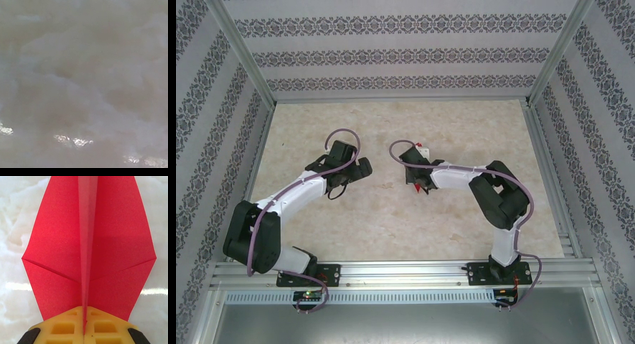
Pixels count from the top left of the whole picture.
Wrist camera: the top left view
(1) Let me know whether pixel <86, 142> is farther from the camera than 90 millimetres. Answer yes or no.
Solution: yes
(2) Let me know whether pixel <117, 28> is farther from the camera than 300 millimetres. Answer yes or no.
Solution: no
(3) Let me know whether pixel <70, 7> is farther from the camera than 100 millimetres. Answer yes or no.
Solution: yes
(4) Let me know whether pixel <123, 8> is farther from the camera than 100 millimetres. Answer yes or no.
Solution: yes
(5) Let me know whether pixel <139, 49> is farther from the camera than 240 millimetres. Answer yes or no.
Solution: no
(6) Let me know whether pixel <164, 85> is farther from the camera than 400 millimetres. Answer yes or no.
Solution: no
